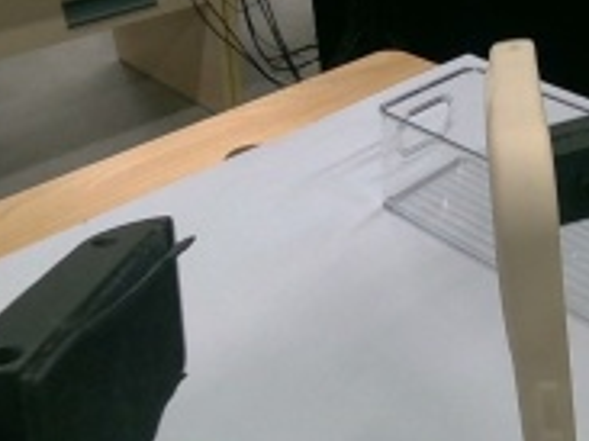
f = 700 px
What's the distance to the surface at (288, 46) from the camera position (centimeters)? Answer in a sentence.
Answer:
The distance from the camera to the surface at (288, 46) comes out to 205.4 cm.
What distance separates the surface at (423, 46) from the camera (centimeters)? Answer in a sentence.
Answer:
The camera sees the surface at (423, 46) at a depth of 151.0 cm.
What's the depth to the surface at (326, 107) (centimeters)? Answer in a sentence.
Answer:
Measured from the camera, the surface at (326, 107) is 63.0 cm away.
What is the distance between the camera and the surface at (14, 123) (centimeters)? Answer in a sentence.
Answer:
The distance between the lens and the surface at (14, 123) is 190.8 cm.
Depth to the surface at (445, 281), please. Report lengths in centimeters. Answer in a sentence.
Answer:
By my estimate, the surface at (445, 281) is 40.4 cm from the camera.
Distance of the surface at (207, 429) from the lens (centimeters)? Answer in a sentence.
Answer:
The camera is separated from the surface at (207, 429) by 33.4 cm.
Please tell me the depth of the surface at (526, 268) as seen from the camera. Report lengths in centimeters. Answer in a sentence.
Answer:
From where the picture was taken, the surface at (526, 268) is about 12.5 cm away.
